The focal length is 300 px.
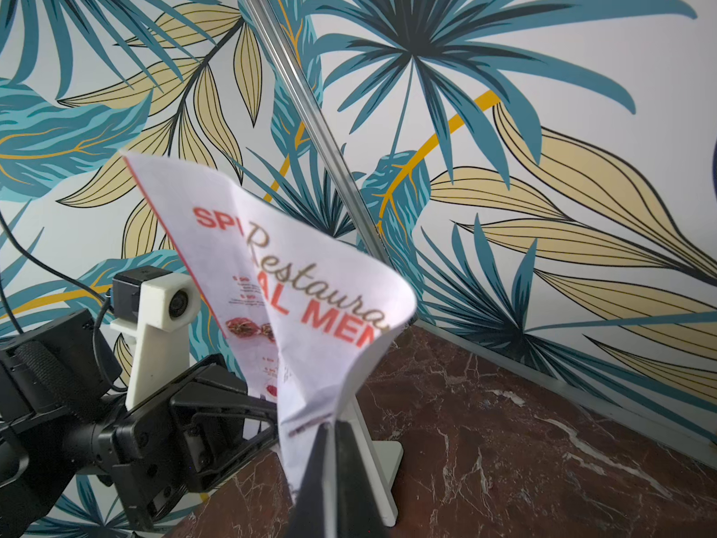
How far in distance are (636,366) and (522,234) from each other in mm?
181

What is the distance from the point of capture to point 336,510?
0.211 ft

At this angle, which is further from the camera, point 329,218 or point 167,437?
point 329,218

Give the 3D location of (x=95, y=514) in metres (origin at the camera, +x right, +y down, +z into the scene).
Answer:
(-0.512, 0.446, 0.549)

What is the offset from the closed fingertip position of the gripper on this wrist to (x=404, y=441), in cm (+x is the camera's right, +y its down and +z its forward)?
(7.8, 20.3, 39.0)

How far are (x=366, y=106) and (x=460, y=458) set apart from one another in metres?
0.52

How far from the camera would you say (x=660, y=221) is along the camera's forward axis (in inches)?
11.07

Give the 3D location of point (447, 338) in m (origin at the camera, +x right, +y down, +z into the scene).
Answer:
(0.186, 0.137, 0.666)

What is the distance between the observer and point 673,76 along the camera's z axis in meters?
0.23

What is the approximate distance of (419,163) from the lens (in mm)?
481

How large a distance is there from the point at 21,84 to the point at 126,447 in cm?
60.7

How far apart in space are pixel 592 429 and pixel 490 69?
15.89 inches

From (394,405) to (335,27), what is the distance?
23.47 inches

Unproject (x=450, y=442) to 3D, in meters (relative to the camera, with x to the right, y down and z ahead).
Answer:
(0.131, 0.233, 0.454)

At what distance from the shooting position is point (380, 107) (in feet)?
1.58

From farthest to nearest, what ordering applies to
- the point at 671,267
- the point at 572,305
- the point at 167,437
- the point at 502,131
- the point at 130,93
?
the point at 130,93 → the point at 572,305 → the point at 502,131 → the point at 671,267 → the point at 167,437

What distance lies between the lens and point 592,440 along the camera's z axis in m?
0.38

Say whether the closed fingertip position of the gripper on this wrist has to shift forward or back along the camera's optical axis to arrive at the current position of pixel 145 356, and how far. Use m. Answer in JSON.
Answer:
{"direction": "forward", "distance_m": 0.096}

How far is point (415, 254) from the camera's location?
631 mm

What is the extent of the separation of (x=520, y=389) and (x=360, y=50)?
530 millimetres

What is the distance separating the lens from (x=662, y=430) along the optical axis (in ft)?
1.23

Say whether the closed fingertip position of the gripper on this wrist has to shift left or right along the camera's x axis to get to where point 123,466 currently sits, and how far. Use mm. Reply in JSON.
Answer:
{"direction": "left", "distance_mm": 130}

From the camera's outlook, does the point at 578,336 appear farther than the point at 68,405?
Yes

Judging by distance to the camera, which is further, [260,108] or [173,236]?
[260,108]

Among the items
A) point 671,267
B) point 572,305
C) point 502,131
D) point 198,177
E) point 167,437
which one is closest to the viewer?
point 198,177

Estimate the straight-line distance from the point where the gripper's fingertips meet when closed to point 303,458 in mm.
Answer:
12

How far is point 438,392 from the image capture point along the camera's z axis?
0.54 meters
